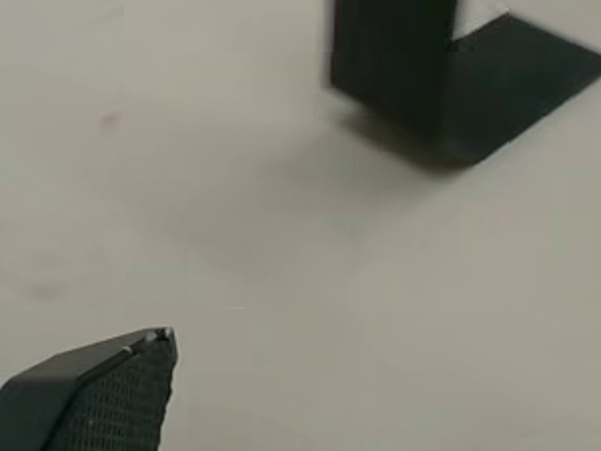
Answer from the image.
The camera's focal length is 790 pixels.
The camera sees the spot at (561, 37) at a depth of 30 centimetres.
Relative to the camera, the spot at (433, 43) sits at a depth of 22 centimetres.
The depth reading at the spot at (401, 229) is 23 centimetres.
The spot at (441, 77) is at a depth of 23 centimetres.
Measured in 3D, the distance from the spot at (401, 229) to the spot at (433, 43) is 5 centimetres.
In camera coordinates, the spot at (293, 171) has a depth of 25 centimetres.
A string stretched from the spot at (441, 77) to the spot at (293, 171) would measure 5 centimetres.
